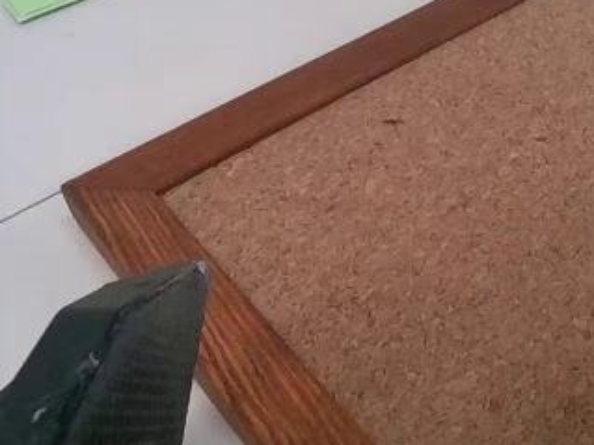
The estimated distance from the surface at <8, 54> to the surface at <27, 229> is 8.5 cm.
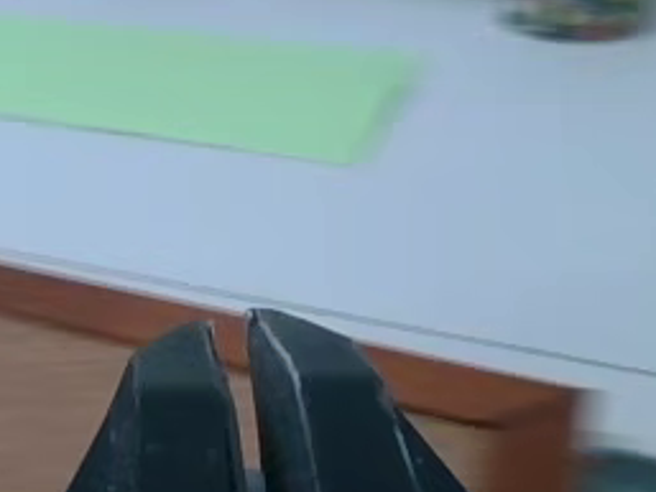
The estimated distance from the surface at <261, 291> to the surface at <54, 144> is 11.4 cm.
